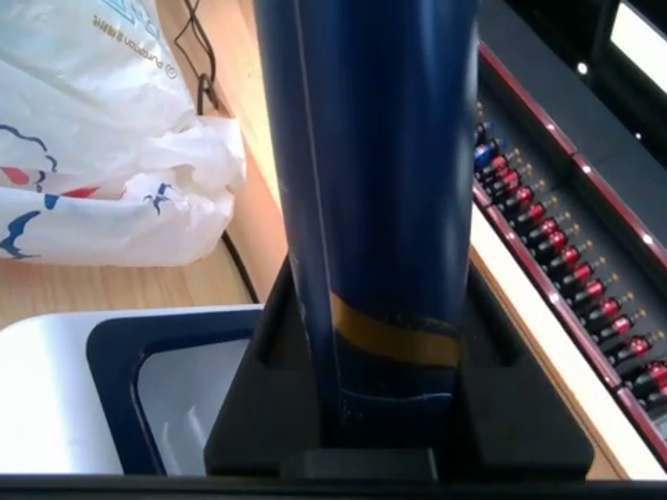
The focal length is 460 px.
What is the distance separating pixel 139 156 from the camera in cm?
22.7

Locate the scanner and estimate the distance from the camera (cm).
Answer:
(49, 415), 10.2 cm

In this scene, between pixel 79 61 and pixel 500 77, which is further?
pixel 500 77

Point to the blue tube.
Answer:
(374, 181)

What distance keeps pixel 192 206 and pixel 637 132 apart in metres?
2.422

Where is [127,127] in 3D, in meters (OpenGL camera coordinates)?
(-0.099, 0.059, -0.219)

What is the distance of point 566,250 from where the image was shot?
6.150 feet

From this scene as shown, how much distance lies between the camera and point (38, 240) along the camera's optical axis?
152 millimetres

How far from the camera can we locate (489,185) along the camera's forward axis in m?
2.056

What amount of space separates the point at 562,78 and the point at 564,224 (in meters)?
0.785

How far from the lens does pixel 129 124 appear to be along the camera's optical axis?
0.221 metres

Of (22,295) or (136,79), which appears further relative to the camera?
(136,79)

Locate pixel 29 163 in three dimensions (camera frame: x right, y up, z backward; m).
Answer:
(-0.114, 0.033, -0.171)

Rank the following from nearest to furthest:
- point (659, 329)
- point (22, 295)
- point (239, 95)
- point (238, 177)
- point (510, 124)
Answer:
point (22, 295) < point (238, 177) < point (239, 95) < point (659, 329) < point (510, 124)

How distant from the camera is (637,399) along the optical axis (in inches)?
64.59

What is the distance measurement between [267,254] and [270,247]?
0.014 metres

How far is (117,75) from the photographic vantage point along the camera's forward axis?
0.716 ft

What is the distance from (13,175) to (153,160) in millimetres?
78

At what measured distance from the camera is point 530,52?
7.439ft
